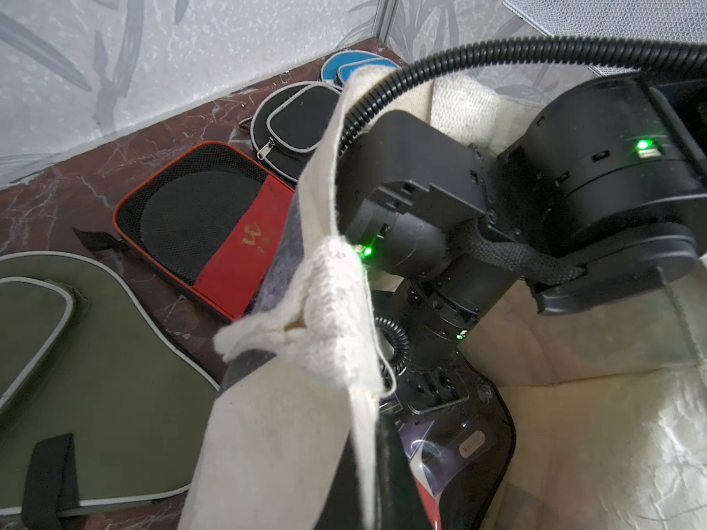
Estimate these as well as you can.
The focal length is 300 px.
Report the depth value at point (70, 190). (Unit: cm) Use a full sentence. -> The range from the camera to point (70, 190) is 36.9 cm.
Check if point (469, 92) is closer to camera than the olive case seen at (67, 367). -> yes
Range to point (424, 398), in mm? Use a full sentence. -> Seen from the camera, point (424, 398) lies at a depth of 194 mm.
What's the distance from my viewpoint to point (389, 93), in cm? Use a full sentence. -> From the lens, point (389, 93) is about 12.5 cm away.
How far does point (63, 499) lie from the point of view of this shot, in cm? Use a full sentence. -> From the lens, point (63, 499) is about 24.5 cm away.
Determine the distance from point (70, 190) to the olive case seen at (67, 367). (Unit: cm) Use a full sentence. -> The estimated distance from the olive case seen at (67, 367) to point (70, 190) is 20.2 cm.
